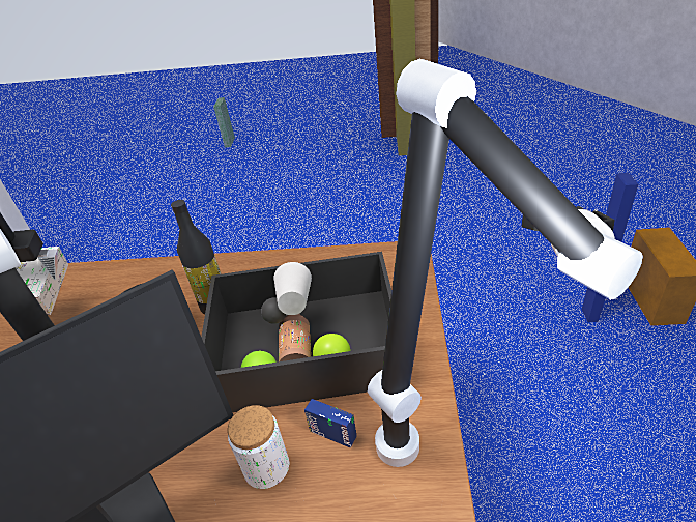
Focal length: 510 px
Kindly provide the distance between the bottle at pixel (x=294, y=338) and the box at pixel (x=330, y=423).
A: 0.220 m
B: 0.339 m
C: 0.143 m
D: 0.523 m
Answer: A
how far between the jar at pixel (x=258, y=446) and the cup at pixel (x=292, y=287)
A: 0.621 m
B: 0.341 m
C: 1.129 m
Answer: B
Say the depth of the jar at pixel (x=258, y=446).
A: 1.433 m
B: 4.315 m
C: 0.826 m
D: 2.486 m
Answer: C
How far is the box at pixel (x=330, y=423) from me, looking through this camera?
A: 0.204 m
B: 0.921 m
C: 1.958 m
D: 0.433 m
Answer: B
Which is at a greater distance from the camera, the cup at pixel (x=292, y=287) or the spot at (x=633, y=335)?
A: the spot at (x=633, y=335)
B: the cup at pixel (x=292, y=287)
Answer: A
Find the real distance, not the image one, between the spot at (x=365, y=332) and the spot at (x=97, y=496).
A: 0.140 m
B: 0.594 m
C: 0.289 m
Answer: B
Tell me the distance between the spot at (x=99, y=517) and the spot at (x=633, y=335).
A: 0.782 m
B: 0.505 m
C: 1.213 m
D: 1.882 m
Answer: D
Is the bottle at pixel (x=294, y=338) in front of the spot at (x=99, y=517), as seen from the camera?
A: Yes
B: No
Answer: B
